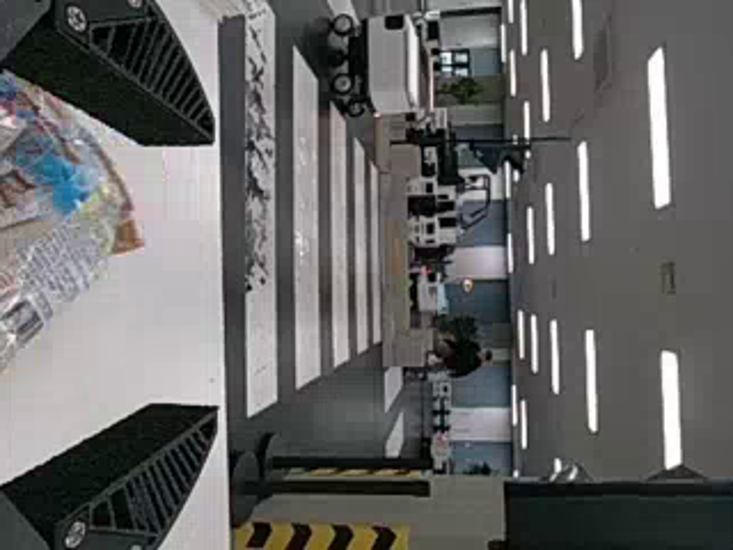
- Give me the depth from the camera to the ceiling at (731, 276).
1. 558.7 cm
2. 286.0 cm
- 2
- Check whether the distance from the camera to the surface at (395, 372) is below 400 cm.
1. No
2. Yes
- 1
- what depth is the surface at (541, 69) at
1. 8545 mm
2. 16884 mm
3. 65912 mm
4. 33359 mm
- 1
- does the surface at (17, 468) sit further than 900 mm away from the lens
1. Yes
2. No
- 2
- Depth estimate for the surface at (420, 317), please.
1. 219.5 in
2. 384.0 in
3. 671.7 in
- 2
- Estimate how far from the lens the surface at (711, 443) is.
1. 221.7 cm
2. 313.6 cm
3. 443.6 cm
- 2
